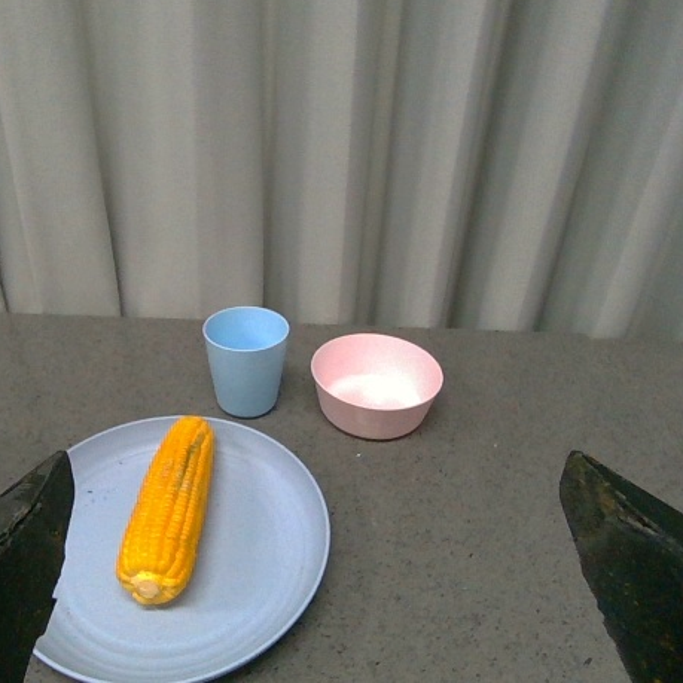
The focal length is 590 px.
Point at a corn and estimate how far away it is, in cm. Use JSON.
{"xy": [168, 509], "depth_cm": 39.1}
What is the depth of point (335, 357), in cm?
59.0
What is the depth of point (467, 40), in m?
0.556
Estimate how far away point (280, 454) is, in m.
0.479
